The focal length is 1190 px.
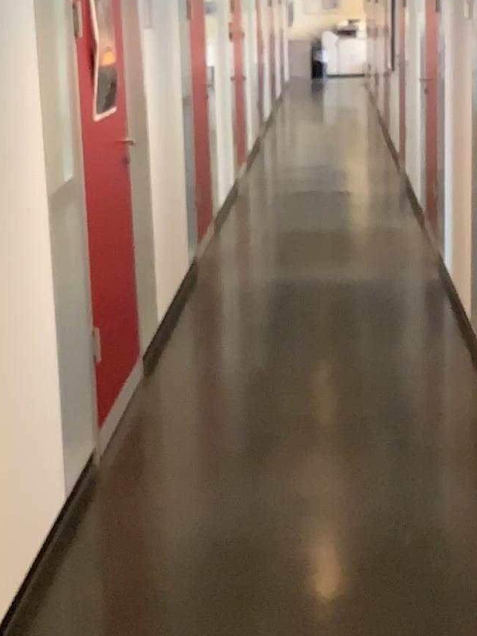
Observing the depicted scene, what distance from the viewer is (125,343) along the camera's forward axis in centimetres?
492

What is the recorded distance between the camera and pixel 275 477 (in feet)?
13.5

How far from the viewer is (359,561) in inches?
138

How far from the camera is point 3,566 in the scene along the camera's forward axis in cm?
309

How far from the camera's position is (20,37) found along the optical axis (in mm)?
3336

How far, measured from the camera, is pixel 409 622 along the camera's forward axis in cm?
315

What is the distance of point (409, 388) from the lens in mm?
4858

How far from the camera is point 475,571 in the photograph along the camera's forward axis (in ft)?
11.2
